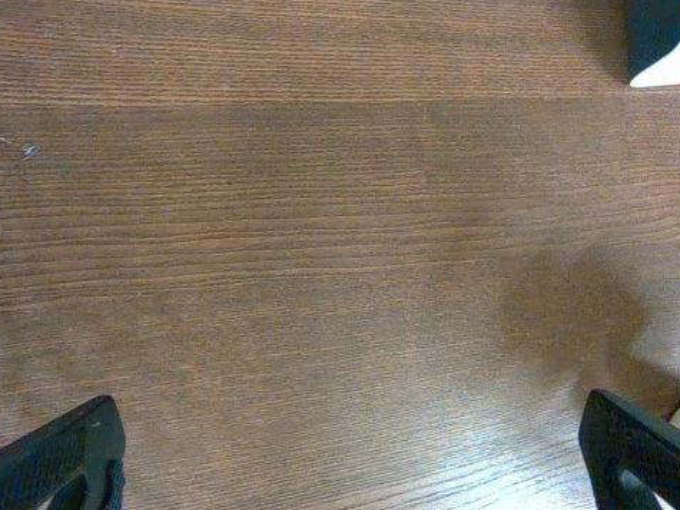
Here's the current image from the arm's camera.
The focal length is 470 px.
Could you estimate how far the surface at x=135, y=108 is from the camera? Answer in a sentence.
The surface at x=135, y=108 sits about 26.1 centimetres away.
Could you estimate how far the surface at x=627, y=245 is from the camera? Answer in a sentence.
The surface at x=627, y=245 sits about 32.7 centimetres away.
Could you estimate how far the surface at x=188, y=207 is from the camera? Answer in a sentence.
The surface at x=188, y=207 sits about 26.8 centimetres away.
